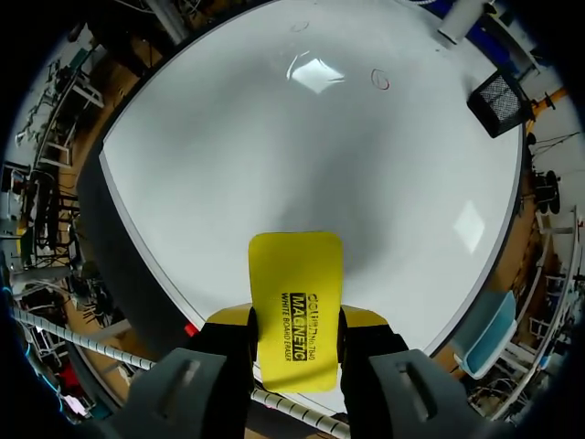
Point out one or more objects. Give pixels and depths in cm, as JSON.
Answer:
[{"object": "eraser", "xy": [295, 273], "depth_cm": 9.0}]

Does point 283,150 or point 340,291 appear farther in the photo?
point 283,150

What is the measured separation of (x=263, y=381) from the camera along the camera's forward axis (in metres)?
0.085

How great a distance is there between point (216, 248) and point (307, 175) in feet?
0.351

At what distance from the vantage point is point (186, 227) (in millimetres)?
170

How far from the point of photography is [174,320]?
0.166m

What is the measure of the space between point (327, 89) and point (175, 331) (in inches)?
12.71

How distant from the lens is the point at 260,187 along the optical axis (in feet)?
0.551

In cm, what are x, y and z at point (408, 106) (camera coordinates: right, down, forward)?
(12.8, -13.6, 16.5)

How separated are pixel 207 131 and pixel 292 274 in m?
0.178

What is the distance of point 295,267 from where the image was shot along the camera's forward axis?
0.091 metres

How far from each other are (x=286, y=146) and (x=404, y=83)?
0.179 meters

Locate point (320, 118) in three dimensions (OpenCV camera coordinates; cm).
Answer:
(2.3, -10.4, 16.9)

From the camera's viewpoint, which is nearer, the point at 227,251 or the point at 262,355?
the point at 262,355

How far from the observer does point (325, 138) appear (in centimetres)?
16.8

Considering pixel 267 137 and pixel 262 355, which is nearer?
pixel 262 355

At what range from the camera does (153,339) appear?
0.546ft

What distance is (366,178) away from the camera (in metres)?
0.164
